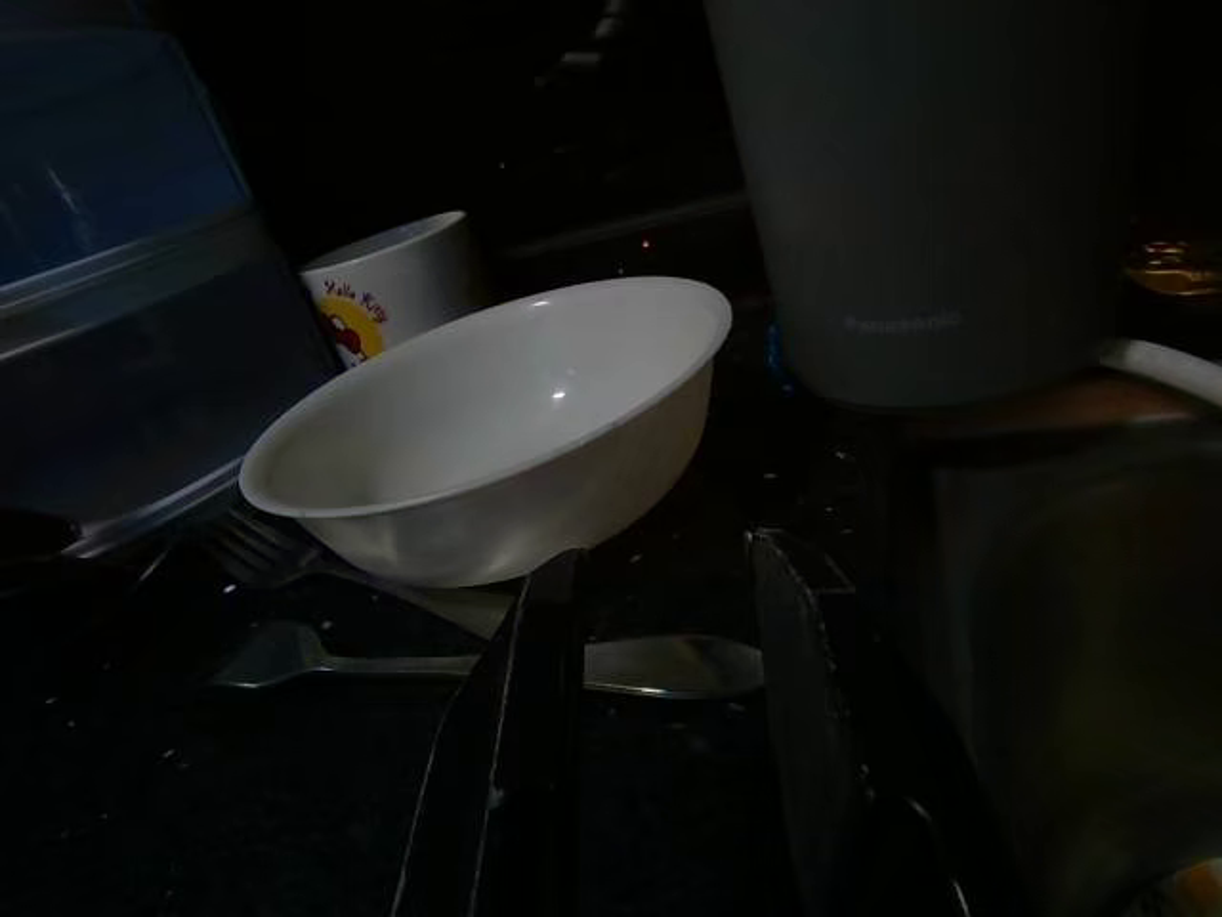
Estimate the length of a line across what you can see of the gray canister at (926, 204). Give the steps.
Real size ≈ 10.9 cm
Edges: (753, 204), (1121, 204)
Apparent size = 1121 - 753 = 368 px
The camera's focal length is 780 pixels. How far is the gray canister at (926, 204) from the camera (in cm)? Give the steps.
Depth = focal length * real size / apparent size = 780 * 10.9 / 368 = 23.1 cm
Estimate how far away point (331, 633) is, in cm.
22.7
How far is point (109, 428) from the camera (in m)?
0.333
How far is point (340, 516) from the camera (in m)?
0.195
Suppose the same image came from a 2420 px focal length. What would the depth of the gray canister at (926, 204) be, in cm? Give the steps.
Depth = focal length * real size / apparent size = 2420 * 10.9 / 368 = 71.7 cm
